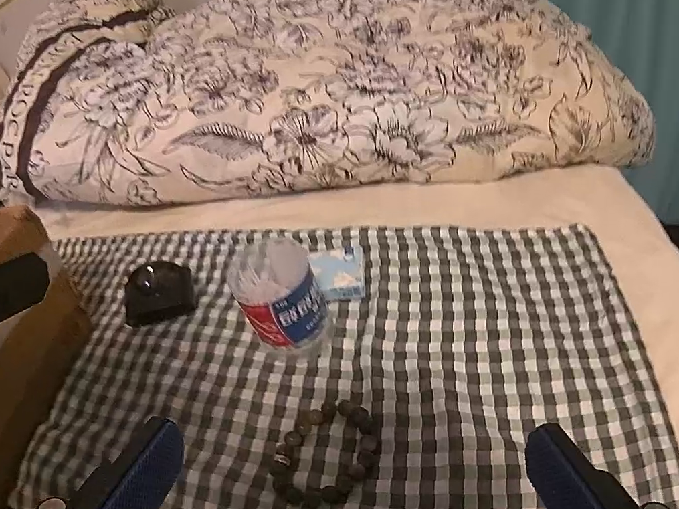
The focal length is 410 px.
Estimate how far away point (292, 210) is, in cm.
49.1
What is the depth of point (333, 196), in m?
0.507
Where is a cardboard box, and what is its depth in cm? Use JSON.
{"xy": [13, 366], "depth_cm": 25.1}
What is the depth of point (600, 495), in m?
0.071
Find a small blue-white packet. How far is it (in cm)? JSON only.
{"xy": [340, 269], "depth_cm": 37.1}
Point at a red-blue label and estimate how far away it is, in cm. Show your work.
Pixel: (295, 317)
Edges: (257, 332), (322, 297)
Span in the image = √((322 − 257)² + (332 − 297)²) = 74 px
Actual span ≈ 5.5 cm
Distance = focal length × actual span / span in the image = 410 × 5.5 / 74 = 30.5 cm
